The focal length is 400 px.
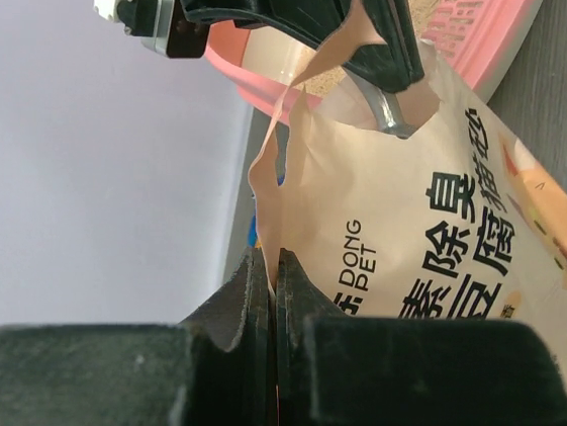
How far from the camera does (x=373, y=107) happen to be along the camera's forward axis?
19.8 centimetres

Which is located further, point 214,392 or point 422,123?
point 422,123

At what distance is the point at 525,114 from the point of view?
346mm

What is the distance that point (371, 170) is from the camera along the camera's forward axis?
17.7 cm

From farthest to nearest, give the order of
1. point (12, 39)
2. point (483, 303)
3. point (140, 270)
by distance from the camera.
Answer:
point (140, 270) > point (12, 39) > point (483, 303)

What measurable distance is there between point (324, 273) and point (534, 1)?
0.935 ft

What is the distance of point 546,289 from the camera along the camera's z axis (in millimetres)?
211

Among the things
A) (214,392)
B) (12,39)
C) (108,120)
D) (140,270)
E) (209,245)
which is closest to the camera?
(214,392)

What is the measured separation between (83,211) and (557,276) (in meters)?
0.530

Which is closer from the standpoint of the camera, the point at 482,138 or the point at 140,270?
the point at 482,138

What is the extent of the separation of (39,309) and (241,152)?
373 mm

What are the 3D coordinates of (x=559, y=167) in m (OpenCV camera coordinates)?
(0.224, -0.037, 0.321)

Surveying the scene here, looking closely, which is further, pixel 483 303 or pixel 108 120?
pixel 108 120

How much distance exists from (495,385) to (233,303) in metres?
0.067

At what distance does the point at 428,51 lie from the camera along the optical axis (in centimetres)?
19.9

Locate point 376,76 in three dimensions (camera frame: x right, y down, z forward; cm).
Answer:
(4.5, -6.6, 19.1)

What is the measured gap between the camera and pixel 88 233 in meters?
0.541

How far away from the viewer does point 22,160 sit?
0.483 meters

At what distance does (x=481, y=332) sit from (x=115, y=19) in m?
0.270

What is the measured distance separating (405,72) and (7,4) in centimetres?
50.4

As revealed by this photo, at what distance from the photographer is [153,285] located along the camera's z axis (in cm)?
61.1

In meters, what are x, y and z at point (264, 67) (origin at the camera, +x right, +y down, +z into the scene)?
(-0.028, -0.210, 0.569)

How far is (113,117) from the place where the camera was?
21.62 inches
